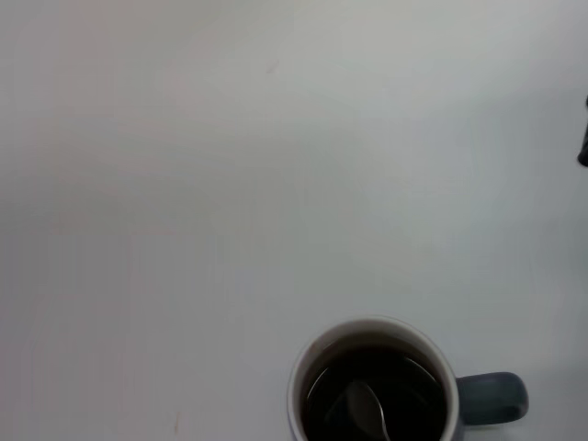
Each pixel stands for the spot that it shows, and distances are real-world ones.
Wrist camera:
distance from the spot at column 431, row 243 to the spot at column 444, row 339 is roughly 2.8 in
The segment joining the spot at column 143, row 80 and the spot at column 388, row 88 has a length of 9.2 in.
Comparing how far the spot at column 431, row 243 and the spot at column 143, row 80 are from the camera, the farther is the spot at column 143, row 80.
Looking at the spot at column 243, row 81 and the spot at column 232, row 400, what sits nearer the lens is the spot at column 232, row 400.
